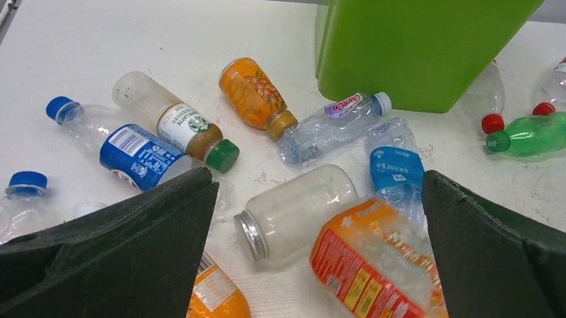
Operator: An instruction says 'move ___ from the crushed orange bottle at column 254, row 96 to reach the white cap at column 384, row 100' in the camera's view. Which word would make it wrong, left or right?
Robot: left
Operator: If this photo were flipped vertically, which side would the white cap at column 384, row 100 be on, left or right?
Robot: right
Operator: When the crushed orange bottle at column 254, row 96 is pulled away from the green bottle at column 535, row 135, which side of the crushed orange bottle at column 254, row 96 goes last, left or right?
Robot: right
